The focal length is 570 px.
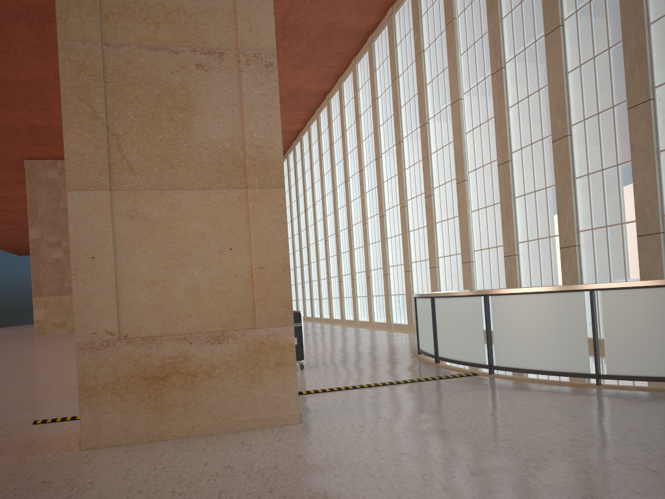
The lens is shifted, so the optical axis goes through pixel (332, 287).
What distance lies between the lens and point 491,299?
11.8 meters

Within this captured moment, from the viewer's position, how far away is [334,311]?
4658cm

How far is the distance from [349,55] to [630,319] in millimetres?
31963

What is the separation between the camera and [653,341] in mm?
9319

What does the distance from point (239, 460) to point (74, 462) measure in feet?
7.05

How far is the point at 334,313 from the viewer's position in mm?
46607

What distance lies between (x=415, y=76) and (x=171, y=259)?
24.2 meters

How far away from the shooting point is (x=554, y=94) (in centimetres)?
1865

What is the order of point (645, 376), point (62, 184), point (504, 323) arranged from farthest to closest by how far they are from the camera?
point (62, 184)
point (504, 323)
point (645, 376)

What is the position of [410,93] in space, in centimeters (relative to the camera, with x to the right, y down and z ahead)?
(406, -1005, 2978)

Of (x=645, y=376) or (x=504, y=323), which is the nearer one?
(x=645, y=376)

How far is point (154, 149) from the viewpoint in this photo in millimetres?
8165

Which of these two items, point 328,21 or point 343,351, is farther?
point 328,21

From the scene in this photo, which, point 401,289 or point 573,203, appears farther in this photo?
point 401,289

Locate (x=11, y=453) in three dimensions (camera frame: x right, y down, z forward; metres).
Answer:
(-4.37, 2.27, 7.82)

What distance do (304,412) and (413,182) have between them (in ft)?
74.2

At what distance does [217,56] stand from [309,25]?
26.8 m

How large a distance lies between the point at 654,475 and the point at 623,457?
1.96 feet

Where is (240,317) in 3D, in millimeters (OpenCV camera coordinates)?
(-1345, 442, 8413)

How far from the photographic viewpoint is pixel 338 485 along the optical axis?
562 centimetres

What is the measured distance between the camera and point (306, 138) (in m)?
52.3

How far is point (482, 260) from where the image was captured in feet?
78.2

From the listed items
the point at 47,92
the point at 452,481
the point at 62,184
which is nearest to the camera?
the point at 452,481
